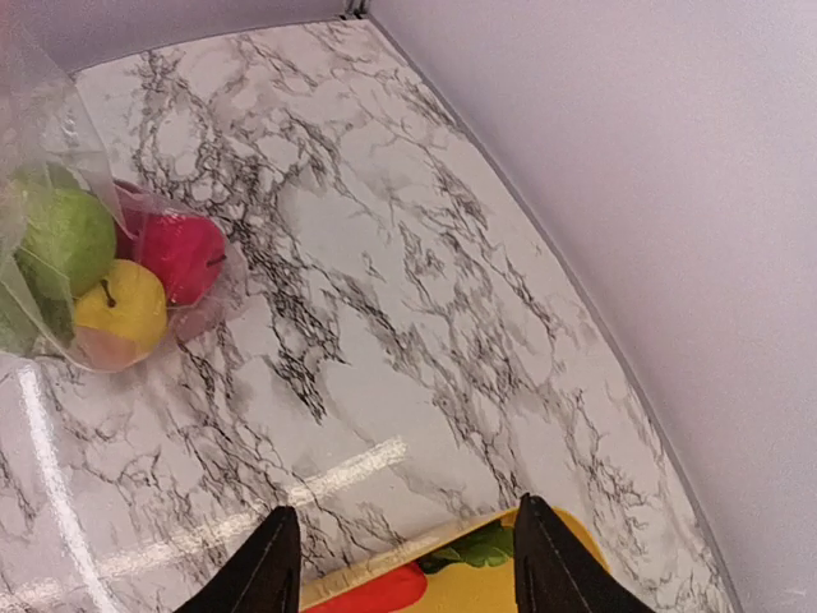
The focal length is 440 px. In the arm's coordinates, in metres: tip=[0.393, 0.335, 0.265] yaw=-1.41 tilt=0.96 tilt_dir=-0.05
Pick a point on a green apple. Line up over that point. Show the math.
Green apple: at (67, 252)
Where the gripper would land: (307, 515)
Gap right in the image ≈ -0.174 m
Gap up in the image ≈ 0.133 m
Image right, in the arm's axes = (cos(yaw), sin(yaw)) = (cos(-1.41), sin(-1.41)) = (0.160, -0.987)
Image up, in the arm's axes = (-sin(yaw), cos(yaw)) = (0.987, 0.160)
Move = gap right * image right + gap up * image up = -0.174 * (0.160, -0.987) + 0.133 * (0.987, 0.160) = (0.103, 0.193) m
Goal = tip + move = (0.393, 0.335) + (0.103, 0.193) = (0.496, 0.528) m
Length of the move = sqrt(0.103^2 + 0.193^2) = 0.219 m
Lined up before the move (within 0.02 m)? 0.219 >= 0.02, so no
